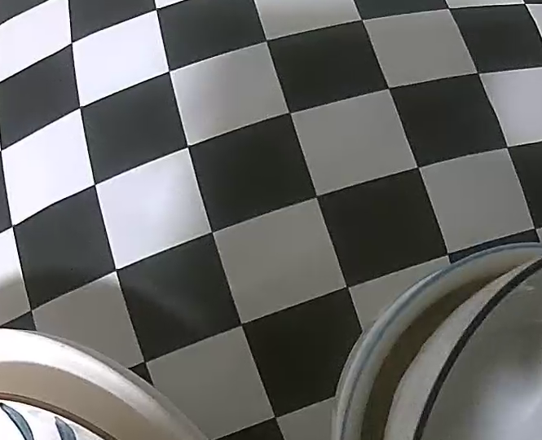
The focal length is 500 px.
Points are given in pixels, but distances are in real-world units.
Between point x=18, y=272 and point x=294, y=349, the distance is 5 in.
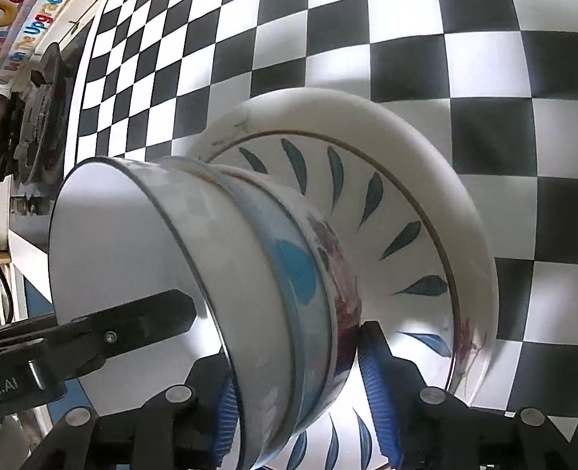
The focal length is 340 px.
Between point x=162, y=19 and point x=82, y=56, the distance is 8 in.
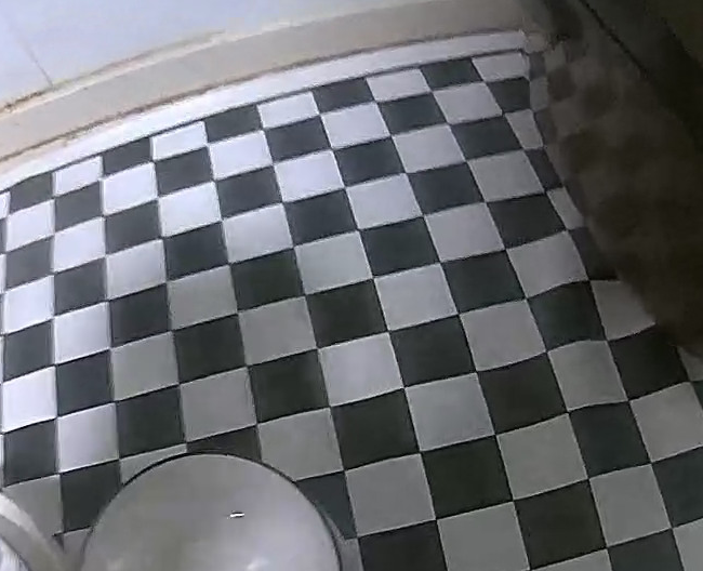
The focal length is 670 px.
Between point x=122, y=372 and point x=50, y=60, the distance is 11 in.
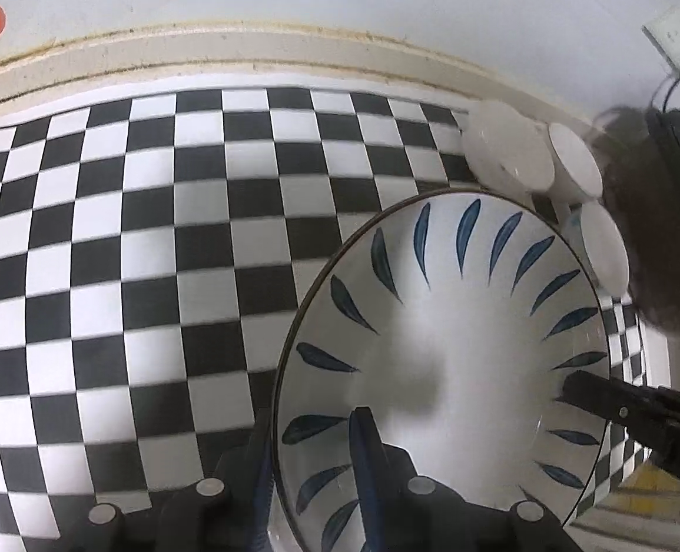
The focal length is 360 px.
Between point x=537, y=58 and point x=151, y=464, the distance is 24 in.
